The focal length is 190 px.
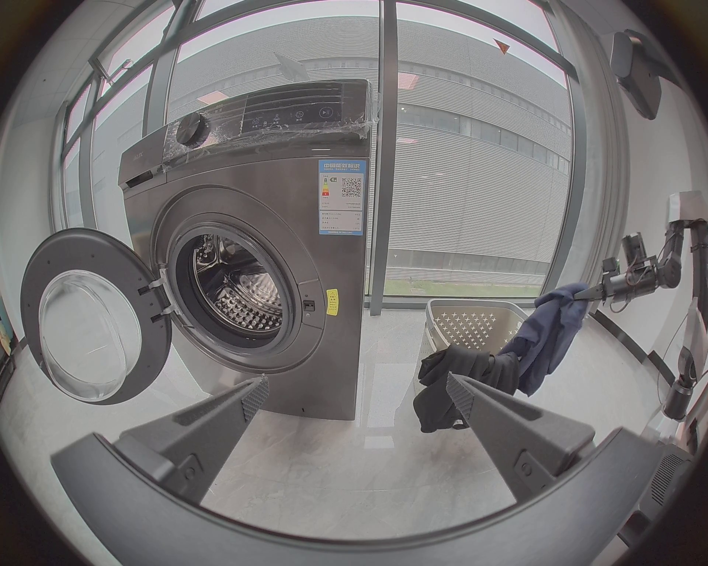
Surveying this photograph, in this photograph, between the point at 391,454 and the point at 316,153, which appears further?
the point at 391,454

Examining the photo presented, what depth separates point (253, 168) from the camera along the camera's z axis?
245 mm

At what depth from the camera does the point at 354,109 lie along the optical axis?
20.2cm

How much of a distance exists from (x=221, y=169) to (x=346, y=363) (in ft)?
1.467

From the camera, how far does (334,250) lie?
0.986ft

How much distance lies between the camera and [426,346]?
1.835 feet

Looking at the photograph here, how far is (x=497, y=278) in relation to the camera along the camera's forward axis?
1.195 m

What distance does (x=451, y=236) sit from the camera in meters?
1.068

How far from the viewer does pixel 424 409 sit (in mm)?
428

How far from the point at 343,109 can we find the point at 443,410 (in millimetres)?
639

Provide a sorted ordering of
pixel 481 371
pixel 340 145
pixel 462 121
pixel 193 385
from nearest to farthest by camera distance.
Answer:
pixel 340 145, pixel 481 371, pixel 193 385, pixel 462 121

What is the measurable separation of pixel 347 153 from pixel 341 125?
40mm

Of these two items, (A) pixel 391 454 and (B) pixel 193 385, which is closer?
(A) pixel 391 454

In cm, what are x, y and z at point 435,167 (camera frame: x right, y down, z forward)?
(44.9, -62.7, 89.8)

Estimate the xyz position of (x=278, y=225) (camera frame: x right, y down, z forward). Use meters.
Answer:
(-0.120, -0.092, 0.291)

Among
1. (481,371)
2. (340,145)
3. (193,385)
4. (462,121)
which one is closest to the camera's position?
(340,145)

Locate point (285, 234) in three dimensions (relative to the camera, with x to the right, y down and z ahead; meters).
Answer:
(-0.110, -0.079, 0.297)

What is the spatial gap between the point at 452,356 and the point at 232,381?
2.033ft

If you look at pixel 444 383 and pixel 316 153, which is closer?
pixel 316 153

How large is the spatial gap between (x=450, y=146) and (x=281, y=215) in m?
1.064

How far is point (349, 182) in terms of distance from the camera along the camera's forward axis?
0.254 meters

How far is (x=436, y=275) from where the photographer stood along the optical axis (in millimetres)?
1187

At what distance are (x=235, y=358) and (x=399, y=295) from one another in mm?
1023
